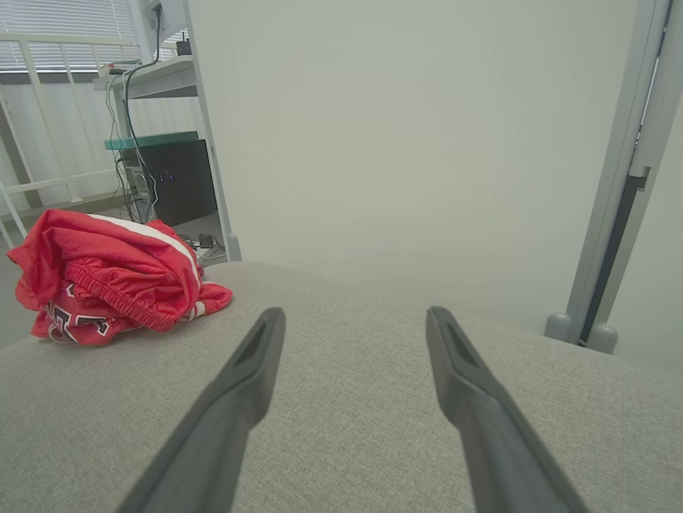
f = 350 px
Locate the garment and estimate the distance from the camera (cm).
x=107, y=278, 35 centimetres
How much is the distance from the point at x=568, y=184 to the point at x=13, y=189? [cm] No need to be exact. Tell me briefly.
The straight-line distance between the point at x=568, y=184 and the point at x=13, y=189 is 339 centimetres.
